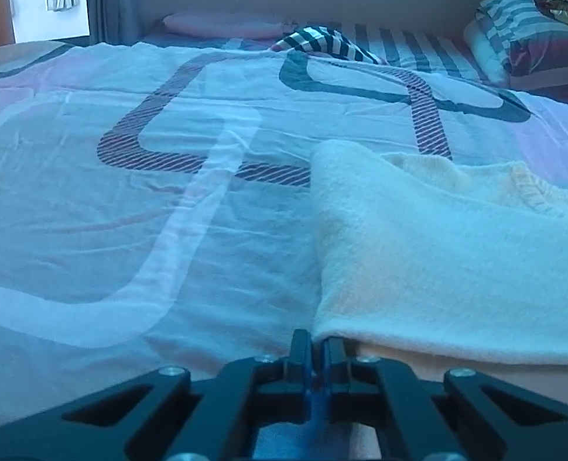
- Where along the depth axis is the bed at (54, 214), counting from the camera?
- ~22.9 centimetres
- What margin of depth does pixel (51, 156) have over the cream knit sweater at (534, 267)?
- ~9.4 centimetres
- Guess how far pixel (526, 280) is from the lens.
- ~17.8 centimetres
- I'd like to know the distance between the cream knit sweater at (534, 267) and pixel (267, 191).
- ~15.3 centimetres
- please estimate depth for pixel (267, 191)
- ~25.5 centimetres
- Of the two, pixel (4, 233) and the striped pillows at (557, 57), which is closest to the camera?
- pixel (4, 233)
